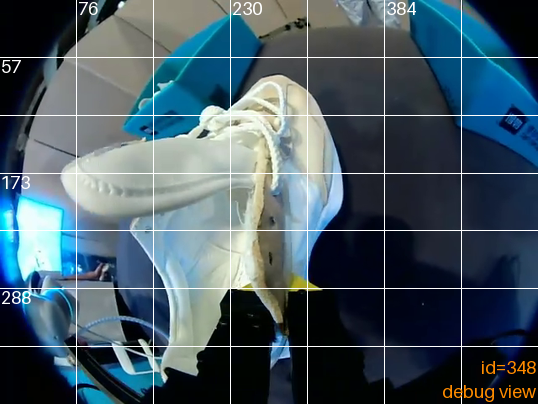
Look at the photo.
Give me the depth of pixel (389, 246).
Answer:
approximately 170 millimeters
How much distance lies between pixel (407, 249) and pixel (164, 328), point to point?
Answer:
approximately 534 millimeters
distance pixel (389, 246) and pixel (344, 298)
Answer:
approximately 80 millimeters
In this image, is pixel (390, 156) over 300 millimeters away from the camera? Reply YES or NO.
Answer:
NO
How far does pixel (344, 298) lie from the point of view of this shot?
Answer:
approximately 179 millimeters
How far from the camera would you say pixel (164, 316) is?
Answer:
approximately 305 millimeters
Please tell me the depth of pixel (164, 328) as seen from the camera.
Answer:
approximately 302 millimeters
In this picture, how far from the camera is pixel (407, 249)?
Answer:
approximately 160 millimeters
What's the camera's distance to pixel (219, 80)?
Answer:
approximately 265 millimeters
